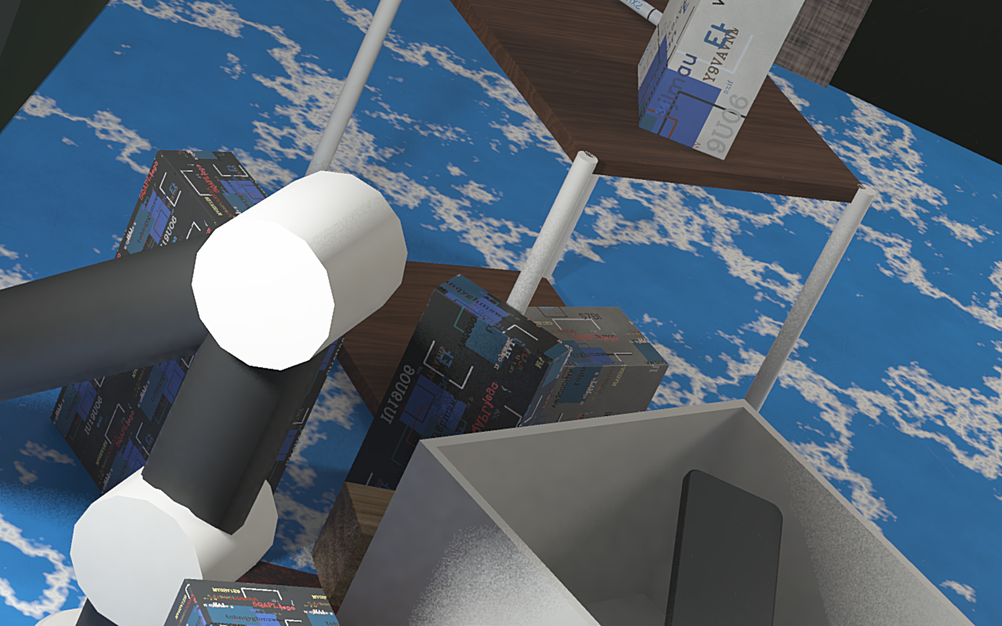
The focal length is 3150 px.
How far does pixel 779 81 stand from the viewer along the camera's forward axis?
10.086ft

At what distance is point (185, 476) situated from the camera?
68.89 inches

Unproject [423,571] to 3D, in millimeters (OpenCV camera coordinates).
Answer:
(-47, 159, 1935)

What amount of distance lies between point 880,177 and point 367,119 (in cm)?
57.4

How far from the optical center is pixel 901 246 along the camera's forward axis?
2.87 m

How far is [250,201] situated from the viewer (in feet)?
6.53

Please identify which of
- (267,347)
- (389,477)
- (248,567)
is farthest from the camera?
(389,477)

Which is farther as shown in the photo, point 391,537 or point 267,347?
point 391,537

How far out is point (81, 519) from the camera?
177.2cm

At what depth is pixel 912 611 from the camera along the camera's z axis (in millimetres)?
2036

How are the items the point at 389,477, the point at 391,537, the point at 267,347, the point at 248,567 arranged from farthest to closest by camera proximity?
the point at 389,477, the point at 391,537, the point at 248,567, the point at 267,347

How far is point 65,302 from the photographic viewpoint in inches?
70.23

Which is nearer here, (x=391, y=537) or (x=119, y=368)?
(x=119, y=368)

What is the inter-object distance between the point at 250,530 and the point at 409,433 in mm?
340

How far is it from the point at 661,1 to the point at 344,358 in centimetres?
35.4

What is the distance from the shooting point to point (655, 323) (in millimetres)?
2556

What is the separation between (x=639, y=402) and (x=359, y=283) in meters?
0.67

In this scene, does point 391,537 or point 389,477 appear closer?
point 391,537

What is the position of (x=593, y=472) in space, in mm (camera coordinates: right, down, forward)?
(61, 104, 2063)

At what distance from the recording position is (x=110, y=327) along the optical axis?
1763 millimetres

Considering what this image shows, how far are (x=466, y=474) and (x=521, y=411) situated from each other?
0.12 metres

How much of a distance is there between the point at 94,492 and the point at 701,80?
1.602ft

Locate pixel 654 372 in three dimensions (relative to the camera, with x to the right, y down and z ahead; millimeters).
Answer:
(113, 43, 2312)
